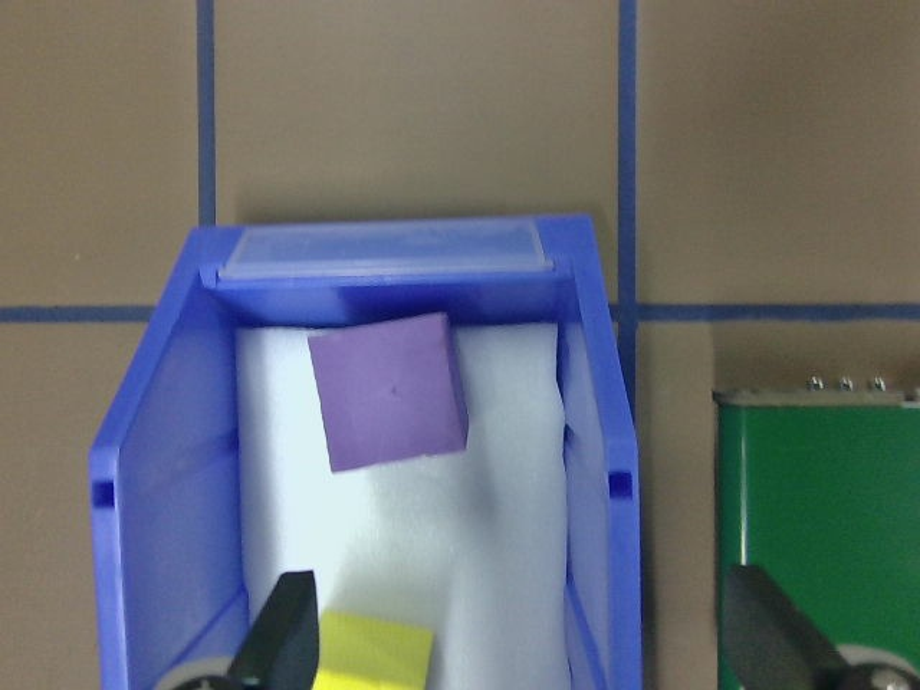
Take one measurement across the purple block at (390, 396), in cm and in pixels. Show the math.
Real size ≈ 6.0 cm
Endpoints: (378, 324), (401, 458)
Size in pixels = √((401 - 378)² + (458 - 324)²) = 136 px
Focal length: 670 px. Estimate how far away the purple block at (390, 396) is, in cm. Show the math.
Depth = focal length · real size / size in pixels = 670 · 6.0 / 136 = 29.6 cm
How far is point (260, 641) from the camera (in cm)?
11.4
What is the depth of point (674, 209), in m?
0.35
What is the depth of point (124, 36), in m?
0.36
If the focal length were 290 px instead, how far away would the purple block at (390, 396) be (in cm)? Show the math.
Depth = focal length · real size / size in pixels = 290 · 6.0 / 136 = 12.8 cm
